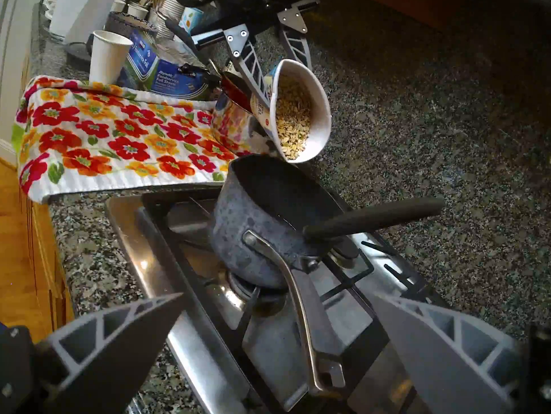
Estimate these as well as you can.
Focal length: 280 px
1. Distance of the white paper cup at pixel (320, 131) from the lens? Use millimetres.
305 millimetres
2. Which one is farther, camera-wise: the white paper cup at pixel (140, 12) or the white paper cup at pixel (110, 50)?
the white paper cup at pixel (140, 12)
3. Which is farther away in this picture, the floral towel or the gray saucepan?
the floral towel
